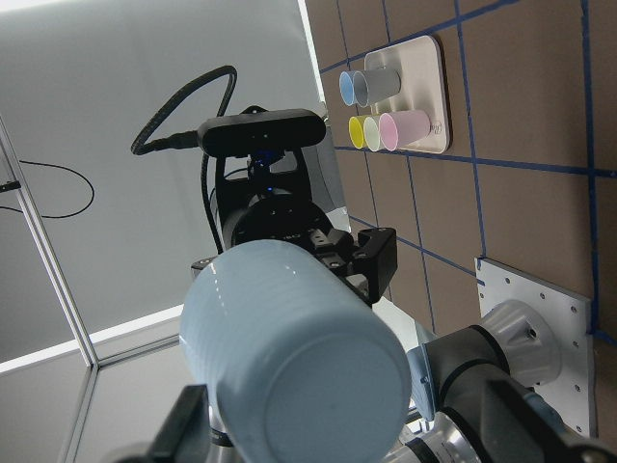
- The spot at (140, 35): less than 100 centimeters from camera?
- No
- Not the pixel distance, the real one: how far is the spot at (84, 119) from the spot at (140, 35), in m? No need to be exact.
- Straight line: 0.48 meters.
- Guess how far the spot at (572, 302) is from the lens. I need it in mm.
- I'd estimate 673 millimeters.
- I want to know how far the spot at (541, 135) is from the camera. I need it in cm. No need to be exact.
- Depth: 65 centimeters.
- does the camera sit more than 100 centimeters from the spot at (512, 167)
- No
